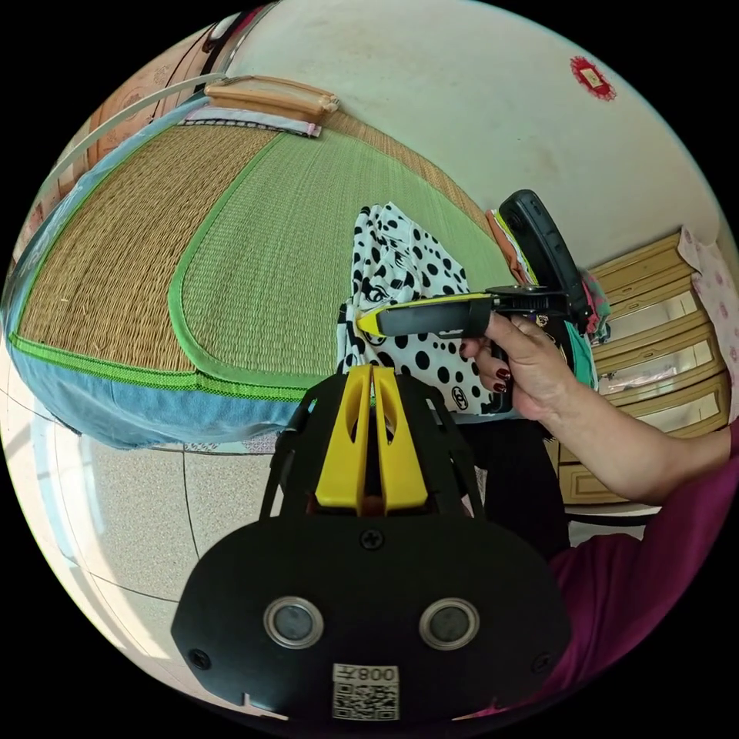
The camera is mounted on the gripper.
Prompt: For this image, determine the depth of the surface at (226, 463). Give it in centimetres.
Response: 66.2 centimetres

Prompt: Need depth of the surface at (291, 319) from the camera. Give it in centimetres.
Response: 25.3 centimetres

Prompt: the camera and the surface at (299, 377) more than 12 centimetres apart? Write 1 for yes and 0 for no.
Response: 1

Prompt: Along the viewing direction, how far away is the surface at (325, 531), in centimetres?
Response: 4.9 centimetres

